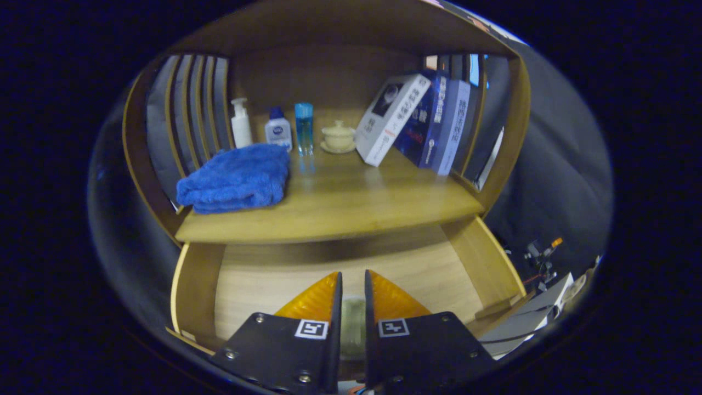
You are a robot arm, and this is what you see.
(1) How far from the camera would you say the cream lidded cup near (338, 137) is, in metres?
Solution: Approximately 0.366 metres
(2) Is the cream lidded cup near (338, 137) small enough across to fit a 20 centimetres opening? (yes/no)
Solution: Yes
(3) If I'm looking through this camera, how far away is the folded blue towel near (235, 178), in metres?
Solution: Approximately 0.201 metres
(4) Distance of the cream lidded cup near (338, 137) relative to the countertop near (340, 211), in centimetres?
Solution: Approximately 21.5 centimetres
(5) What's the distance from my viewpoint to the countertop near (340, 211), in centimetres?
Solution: Approximately 24.9 centimetres
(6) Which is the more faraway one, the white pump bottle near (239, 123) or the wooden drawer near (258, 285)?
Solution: The white pump bottle
